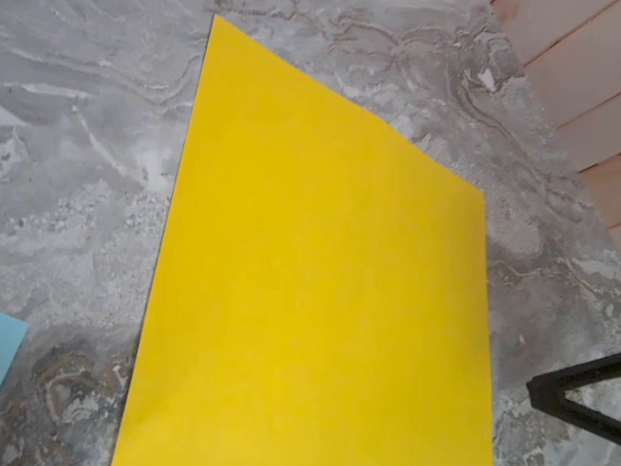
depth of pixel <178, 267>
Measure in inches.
6.3 in
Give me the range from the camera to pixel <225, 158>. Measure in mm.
192 mm
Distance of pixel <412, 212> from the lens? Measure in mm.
262 mm
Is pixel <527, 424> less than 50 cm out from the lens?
yes
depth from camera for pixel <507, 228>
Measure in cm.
32.4 cm
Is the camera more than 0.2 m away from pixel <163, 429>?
no
